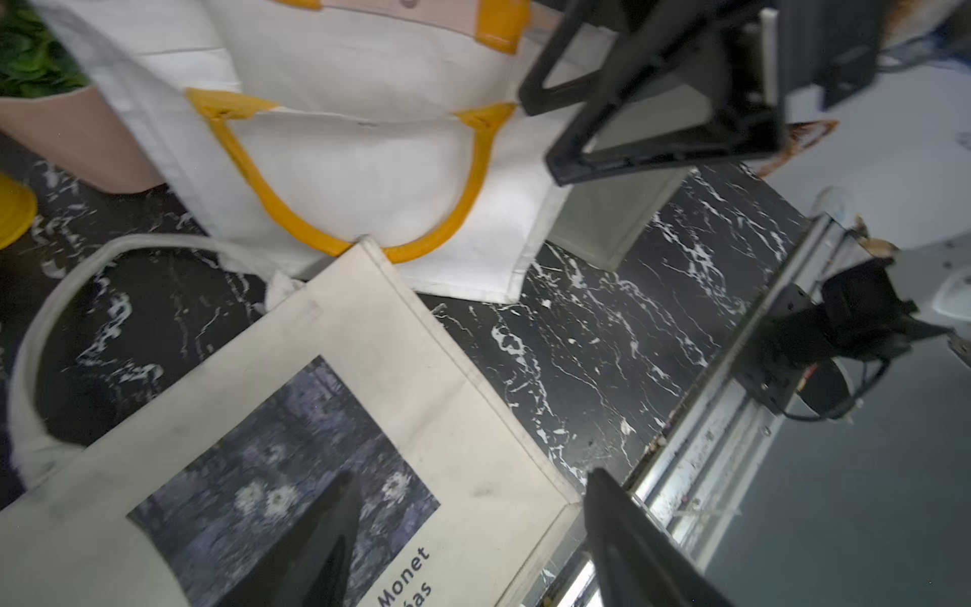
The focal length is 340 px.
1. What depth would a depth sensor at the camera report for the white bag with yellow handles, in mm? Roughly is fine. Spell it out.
Two hundred twenty-nine millimetres.
